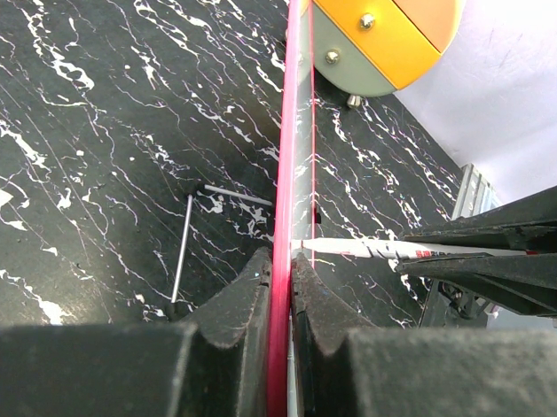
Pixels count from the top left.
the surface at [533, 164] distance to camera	782 mm
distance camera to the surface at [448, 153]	825 mm
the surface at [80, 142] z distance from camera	379 mm
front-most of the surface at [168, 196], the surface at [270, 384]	The surface at [270, 384]
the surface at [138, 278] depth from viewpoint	353 mm
